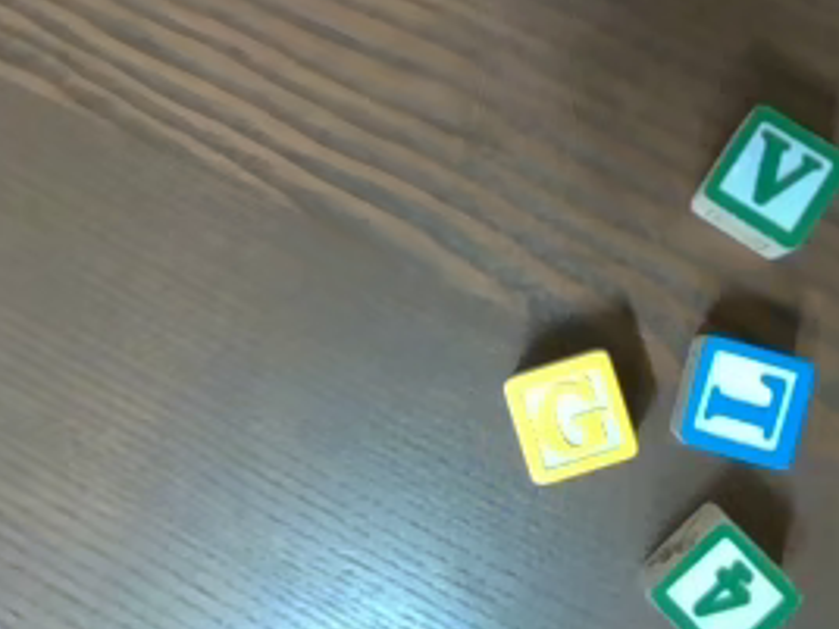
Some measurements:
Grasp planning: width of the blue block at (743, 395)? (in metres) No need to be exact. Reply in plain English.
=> roughly 0.03 m
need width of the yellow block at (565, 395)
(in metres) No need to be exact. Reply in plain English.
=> Approximately 0.03 m.
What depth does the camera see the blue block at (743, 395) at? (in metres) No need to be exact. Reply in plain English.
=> The blue block at (743, 395) sits about 0.27 m away.
